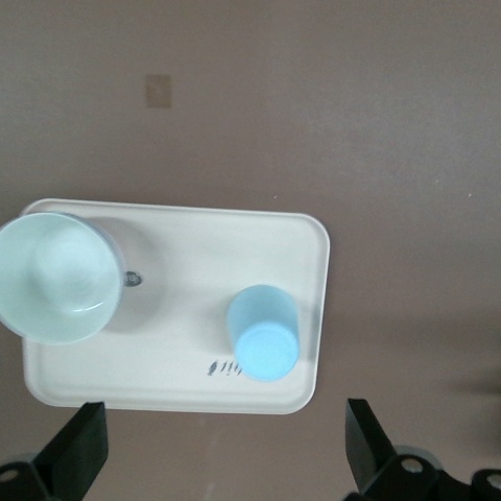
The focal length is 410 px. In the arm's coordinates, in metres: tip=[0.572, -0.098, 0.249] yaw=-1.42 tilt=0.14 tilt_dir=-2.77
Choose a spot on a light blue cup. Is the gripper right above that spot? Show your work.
Light blue cup: at (263, 326)
Going straight down, the gripper lands at: (235, 260)
Offset right in the picture ≈ 0.024 m
Offset up in the picture ≈ -0.037 m
Picture right, in the arm's axes = (cos(yaw), sin(yaw)) = (cos(-1.42), sin(-1.42)) = (0.150, -0.989)
Picture up, in the arm's axes = (-sin(yaw), cos(yaw)) = (0.989, 0.150)
Move = offset right × picture right + offset up × picture up = 0.024 × (0.150, -0.989) + (-0.037) × (0.989, 0.150) = (-0.033, -0.029) m
New position = tip + move = (0.572, -0.098) + (-0.033, -0.029) = (0.539, -0.127) m
Length of the move = √((-0.033)² + (-0.029)²) = 0.044 m
Lined up (within 0.02 m)? 0.044 ≥ 0.02, so no
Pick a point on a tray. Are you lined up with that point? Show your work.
Tray: at (161, 357)
Going straight down, the gripper lands at: (235, 260)
Offset right in the picture ≈ -0.081 m
Offset up in the picture ≈ -0.103 m
Picture right, in the arm's axes = (cos(yaw), sin(yaw)) = (cos(-1.42), sin(-1.42)) = (0.150, -0.989)
Picture up, in the arm's axes = (-sin(yaw), cos(yaw)) = (0.989, 0.150)
Move = offset right × picture right + offset up × picture up = -0.081 × (0.150, -0.989) + (-0.103) × (0.989, 0.150) = (-0.114, 0.065) m
New position = tip + move = (0.572, -0.098) + (-0.114, 0.065) = (0.458, -0.033) m
Length of the move = √((-0.114)² + 0.065²) = 0.131 m
Lined up (within 0.02 m)? 0.131 ≥ 0.02, so no
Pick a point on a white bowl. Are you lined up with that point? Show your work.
White bowl: at (52, 268)
Going straight down, the gripper lands at: (235, 260)
Offset right in the picture ≈ -0.174 m
Offset up in the picture ≈ 0.003 m
Picture right, in the arm's axes = (cos(yaw), sin(yaw)) = (cos(-1.42), sin(-1.42)) = (0.150, -0.989)
Picture up, in the arm's axes = (-sin(yaw), cos(yaw)) = (0.989, 0.150)
Move = offset right × picture right + offset up × picture up = -0.174 × (0.150, -0.989) + 0.003 × (0.989, 0.150) = (-0.023, 0.173) m
New position = tip + move = (0.572, -0.098) + (-0.023, 0.173) = (0.549, 0.075) m
Length of the move = √((-0.023)² + 0.173²) = 0.175 m
Lined up (within 0.02 m)? 0.175 ≥ 0.02, so no
